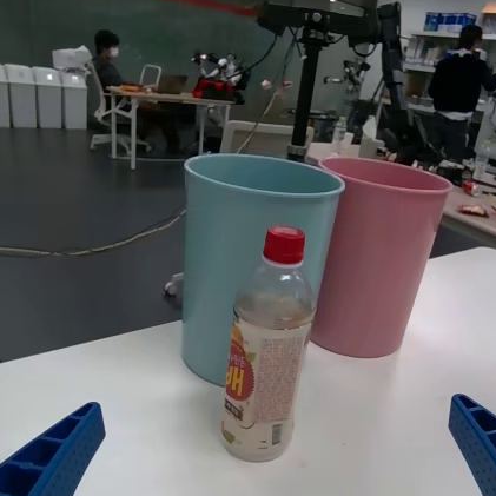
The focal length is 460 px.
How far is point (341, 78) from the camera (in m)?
7.685
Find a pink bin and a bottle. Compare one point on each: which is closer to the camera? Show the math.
Pink bin: pixel (383, 233), depth ~ 51.4 cm
Bottle: pixel (273, 319), depth ~ 35.5 cm
Compare the depths: 35.5 < 51.4
Answer: bottle
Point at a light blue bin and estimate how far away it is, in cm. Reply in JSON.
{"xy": [229, 210], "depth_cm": 41.5}
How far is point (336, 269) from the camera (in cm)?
55.2
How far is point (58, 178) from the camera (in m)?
4.245
